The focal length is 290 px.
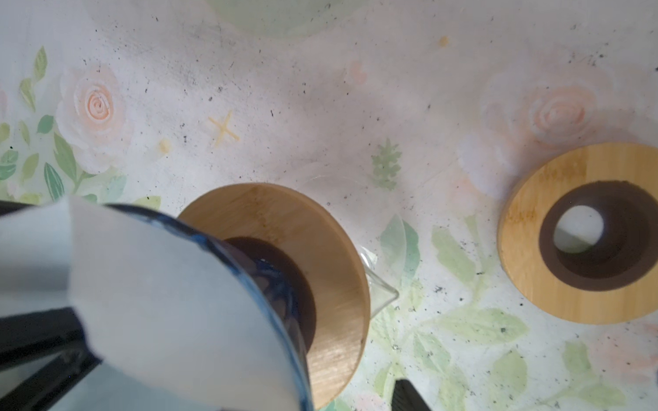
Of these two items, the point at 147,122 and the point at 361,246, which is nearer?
the point at 361,246

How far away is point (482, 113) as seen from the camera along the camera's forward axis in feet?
0.67

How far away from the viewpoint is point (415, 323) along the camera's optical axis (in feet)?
0.75

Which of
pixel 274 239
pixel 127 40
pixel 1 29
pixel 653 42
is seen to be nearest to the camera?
pixel 274 239

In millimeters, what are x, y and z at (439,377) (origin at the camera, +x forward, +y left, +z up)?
(227, -88, -130)

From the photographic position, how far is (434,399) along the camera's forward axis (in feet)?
0.75

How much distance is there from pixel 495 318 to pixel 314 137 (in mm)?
187

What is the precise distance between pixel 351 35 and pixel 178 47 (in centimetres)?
15.0

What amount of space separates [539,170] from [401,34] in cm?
12.3

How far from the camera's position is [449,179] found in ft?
0.70

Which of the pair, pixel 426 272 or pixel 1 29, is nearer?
pixel 426 272

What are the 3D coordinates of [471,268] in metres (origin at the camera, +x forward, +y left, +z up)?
(0.214, -0.104, -0.044)

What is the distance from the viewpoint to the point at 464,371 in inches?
8.73

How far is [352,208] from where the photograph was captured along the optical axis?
23.3 centimetres

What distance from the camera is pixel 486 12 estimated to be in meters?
0.20

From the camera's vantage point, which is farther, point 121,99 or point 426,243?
point 121,99

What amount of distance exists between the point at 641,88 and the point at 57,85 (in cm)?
47.1

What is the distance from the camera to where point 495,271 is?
0.21 metres

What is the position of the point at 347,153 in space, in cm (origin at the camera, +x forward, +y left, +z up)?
(23.0, -1.4, 3.6)

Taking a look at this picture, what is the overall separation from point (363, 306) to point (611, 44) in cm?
21.1

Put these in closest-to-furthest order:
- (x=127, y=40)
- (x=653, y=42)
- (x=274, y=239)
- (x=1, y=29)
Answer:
1. (x=274, y=239)
2. (x=653, y=42)
3. (x=127, y=40)
4. (x=1, y=29)

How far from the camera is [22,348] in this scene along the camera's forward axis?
0.231ft

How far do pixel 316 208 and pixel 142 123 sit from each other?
243 mm
